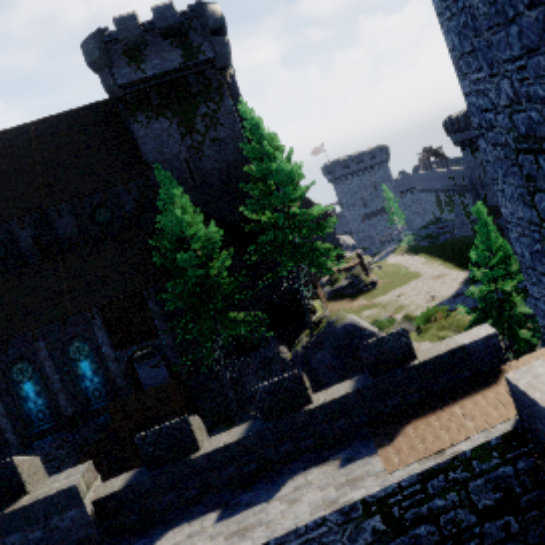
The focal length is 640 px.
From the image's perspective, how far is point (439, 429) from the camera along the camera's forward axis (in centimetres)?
1518

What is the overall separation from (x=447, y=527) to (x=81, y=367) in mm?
28555

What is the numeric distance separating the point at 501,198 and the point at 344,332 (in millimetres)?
26290

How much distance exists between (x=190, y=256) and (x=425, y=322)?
77.3 ft

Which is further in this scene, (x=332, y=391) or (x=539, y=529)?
(x=332, y=391)

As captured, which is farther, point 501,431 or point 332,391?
point 332,391

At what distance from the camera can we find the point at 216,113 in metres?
40.0

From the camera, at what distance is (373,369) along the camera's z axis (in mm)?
17359

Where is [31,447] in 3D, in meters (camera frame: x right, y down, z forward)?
(-12.20, 9.12, 39.26)

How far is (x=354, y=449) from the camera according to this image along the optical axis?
16.3 m

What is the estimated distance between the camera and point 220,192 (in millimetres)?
40647

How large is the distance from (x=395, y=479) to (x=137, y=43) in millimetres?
32067

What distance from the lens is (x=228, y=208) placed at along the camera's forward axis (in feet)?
134

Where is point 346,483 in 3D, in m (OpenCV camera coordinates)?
(1.81, 4.67, 14.81)

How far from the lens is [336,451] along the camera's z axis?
1661cm

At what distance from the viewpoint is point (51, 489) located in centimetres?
1742

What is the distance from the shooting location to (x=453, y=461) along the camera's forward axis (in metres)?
13.8

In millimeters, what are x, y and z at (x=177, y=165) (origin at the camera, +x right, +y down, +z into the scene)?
(-5228, -6559, 40459)

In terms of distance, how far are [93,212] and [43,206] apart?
8.52 ft

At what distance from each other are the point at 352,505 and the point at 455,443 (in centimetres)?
258
